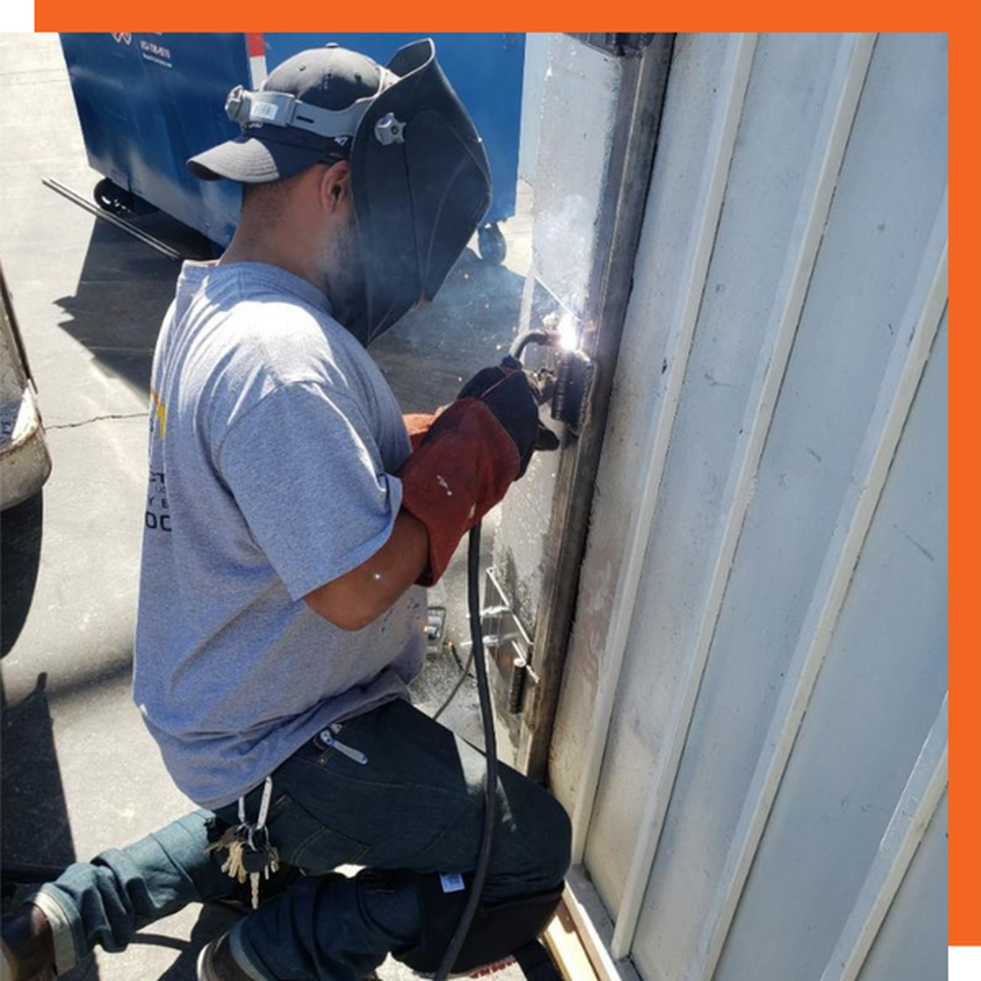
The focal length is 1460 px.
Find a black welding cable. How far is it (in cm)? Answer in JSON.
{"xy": [489, 752], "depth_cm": 192.3}
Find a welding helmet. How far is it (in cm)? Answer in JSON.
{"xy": [385, 161], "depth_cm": 176.0}
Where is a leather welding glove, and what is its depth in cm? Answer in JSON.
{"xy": [470, 460], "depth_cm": 175.6}
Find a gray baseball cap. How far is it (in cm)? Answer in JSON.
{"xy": [296, 116], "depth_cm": 174.3}
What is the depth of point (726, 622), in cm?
174.4
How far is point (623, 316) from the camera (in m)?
1.84
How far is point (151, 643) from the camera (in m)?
1.92
